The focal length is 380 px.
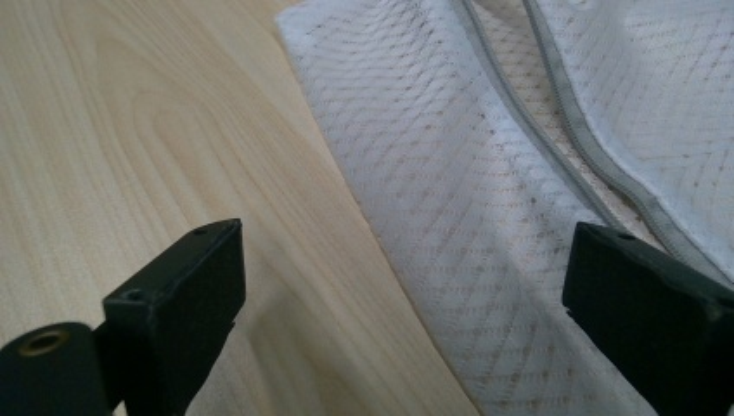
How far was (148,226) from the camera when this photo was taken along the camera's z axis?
0.116 m

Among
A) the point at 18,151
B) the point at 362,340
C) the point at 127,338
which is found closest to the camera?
the point at 127,338

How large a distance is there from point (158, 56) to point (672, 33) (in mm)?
206

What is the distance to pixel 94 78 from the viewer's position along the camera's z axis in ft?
0.474

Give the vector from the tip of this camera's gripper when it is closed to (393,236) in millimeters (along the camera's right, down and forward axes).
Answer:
(-1, 2, 1)

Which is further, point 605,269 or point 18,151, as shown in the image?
point 18,151

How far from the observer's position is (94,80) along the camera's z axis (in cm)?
14.4

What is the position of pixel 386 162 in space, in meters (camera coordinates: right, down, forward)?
(0.007, -0.015, 0.124)

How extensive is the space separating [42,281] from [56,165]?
0.137 feet

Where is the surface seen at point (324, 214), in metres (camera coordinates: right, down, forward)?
(-0.013, 0.002, 0.118)

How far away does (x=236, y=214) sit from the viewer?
0.118m

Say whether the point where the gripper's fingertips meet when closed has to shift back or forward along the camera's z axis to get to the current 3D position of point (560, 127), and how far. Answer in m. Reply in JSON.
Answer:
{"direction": "forward", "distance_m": 0.020}

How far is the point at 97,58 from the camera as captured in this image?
150 millimetres

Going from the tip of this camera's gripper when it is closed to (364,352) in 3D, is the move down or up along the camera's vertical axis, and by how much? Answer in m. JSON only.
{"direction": "down", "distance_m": 0.032}

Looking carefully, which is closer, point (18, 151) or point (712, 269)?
point (712, 269)

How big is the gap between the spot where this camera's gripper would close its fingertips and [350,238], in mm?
14

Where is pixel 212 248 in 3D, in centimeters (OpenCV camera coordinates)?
(-2.9, 0.8, 6.9)

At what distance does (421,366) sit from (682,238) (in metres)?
0.088

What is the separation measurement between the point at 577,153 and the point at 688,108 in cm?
5.1

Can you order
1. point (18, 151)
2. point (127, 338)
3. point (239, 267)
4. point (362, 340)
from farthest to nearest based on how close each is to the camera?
point (18, 151), point (362, 340), point (239, 267), point (127, 338)

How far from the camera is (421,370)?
98mm

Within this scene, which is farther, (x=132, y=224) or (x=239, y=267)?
(x=132, y=224)

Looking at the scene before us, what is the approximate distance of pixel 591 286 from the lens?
7.7cm

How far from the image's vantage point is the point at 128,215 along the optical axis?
118 millimetres

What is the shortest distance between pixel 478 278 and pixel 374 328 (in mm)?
33

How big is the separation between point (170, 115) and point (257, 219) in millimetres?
56

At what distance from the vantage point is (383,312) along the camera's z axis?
4.12 inches
